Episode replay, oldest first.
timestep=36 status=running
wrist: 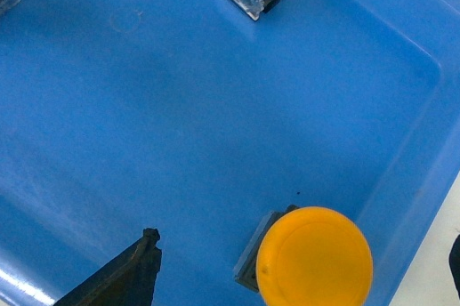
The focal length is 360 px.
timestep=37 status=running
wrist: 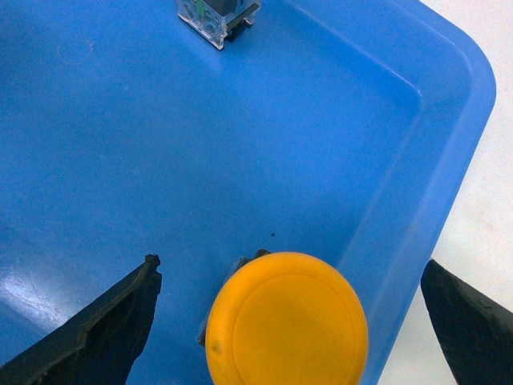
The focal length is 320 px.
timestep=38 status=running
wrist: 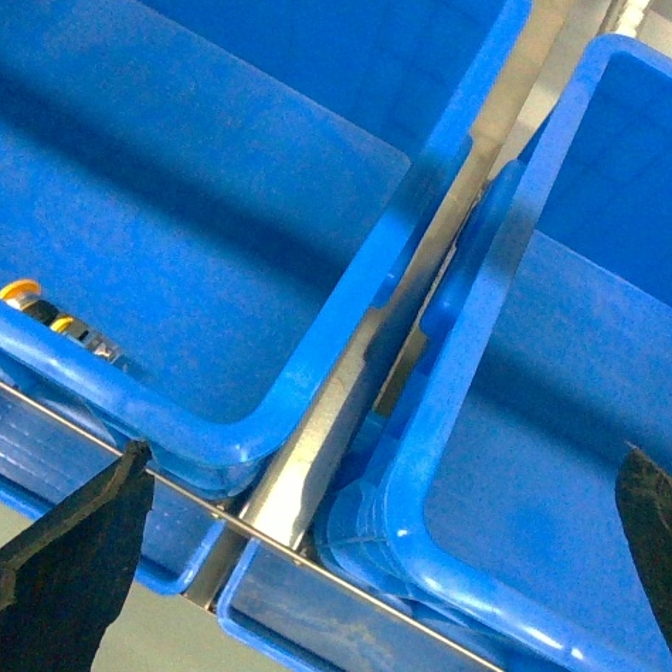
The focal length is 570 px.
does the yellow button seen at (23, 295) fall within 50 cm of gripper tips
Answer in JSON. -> {"answer": true}
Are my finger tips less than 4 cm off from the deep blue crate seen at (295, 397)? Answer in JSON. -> {"answer": false}
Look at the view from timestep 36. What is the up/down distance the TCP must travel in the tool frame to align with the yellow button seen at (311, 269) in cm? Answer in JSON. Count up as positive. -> {"up_cm": -0.9}
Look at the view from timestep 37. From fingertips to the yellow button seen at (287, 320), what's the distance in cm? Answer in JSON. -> {"answer_cm": 3.2}
